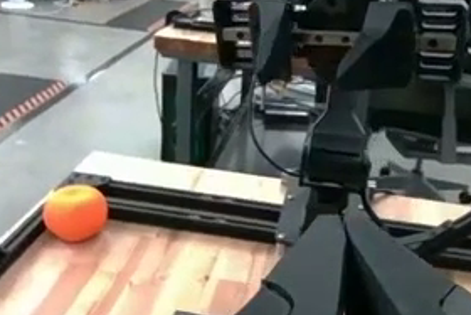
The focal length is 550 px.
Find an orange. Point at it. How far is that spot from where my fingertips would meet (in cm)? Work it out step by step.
Where the fingertips would meet: at (351, 243), depth ≈ 11.0 cm
Orange: at (74, 204), depth ≈ 68.3 cm
Forward = object depth − fingertip depth = 68.3 − 11.0 = 57.3 cm
Right of the fingertips ≈ -29.4 cm
Down from the fingertips ≈ 5.2 cm
Total distance = √(forward² + right² + down²) = √(57.3² + (-29.4)² + 5.2²) = 64.6 cm
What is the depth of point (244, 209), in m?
0.781
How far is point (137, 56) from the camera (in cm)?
413.4
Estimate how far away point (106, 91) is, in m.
3.455
